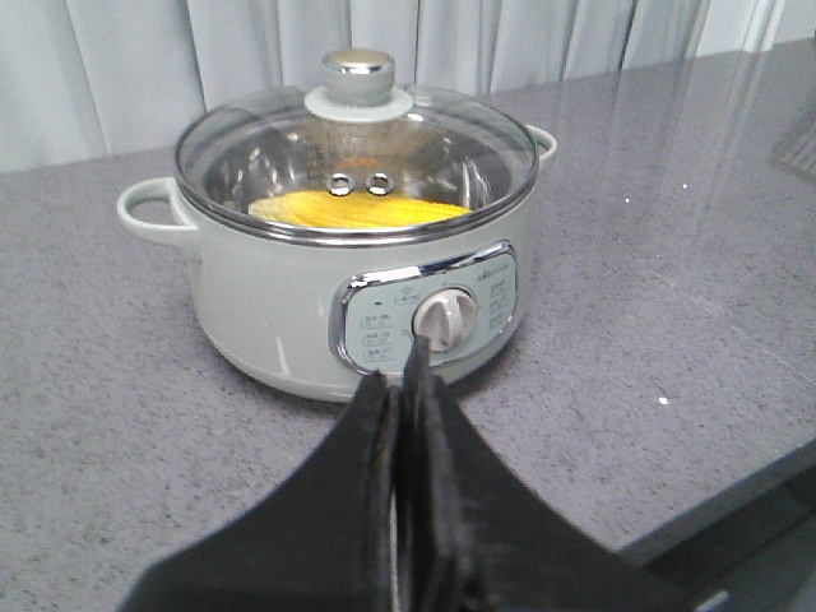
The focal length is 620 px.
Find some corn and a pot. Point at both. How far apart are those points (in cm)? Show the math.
Corn: at (313, 209), depth ≈ 44.3 cm
Pot: at (355, 216), depth ≈ 43.2 cm
Offset across the image ≈ 3.1 cm
Depth offset = 44.3 − 43.2 = 1.1 cm
Straight-line distance = √(offset across the image² + depth offset²) = √(3.1² + 1.1²) = 3.3 cm
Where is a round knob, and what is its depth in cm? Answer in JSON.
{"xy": [446, 315], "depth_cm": 34.3}
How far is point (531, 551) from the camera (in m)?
0.063
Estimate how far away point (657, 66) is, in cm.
105.0
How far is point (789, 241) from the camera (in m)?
0.593
